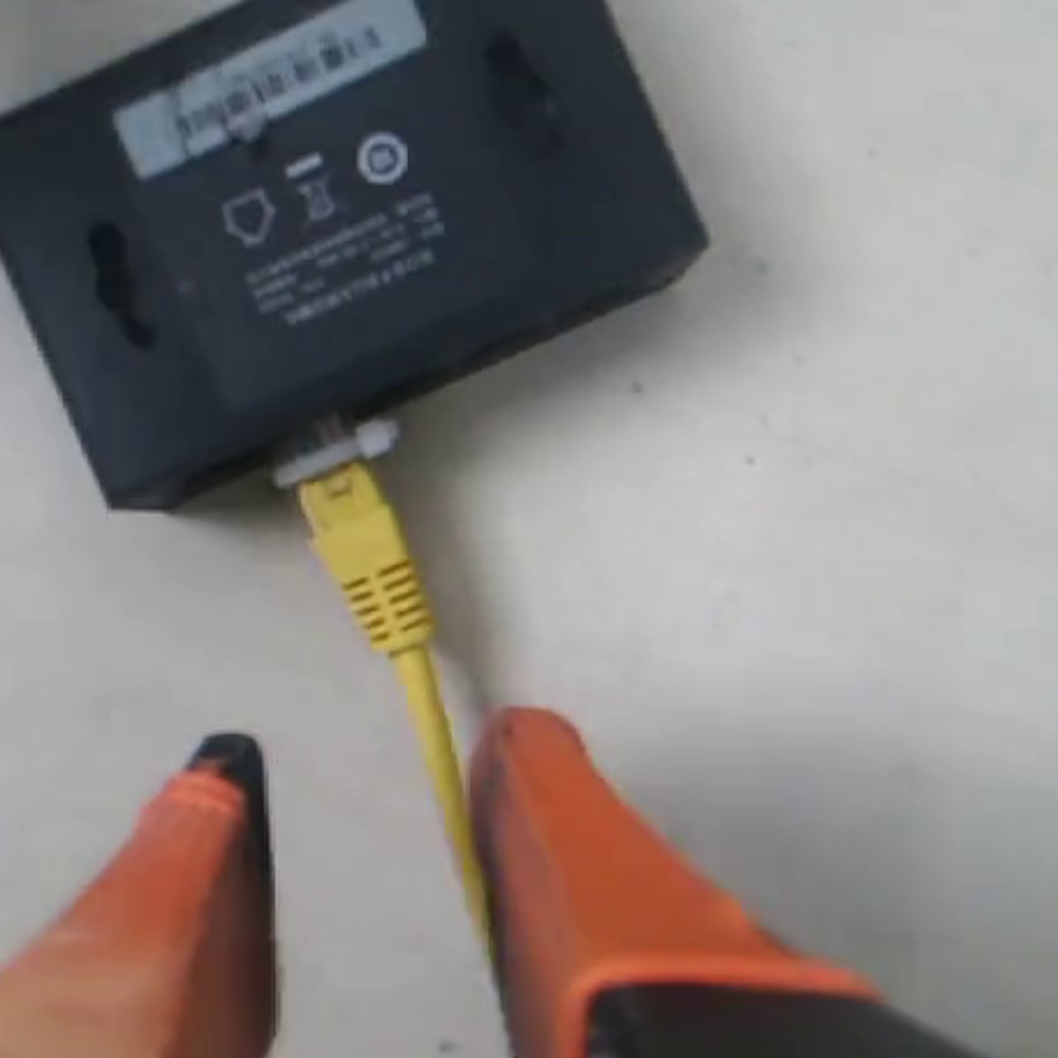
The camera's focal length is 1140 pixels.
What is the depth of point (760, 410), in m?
0.162
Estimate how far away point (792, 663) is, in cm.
16.2
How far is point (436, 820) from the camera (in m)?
0.167
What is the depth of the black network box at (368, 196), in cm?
14.4
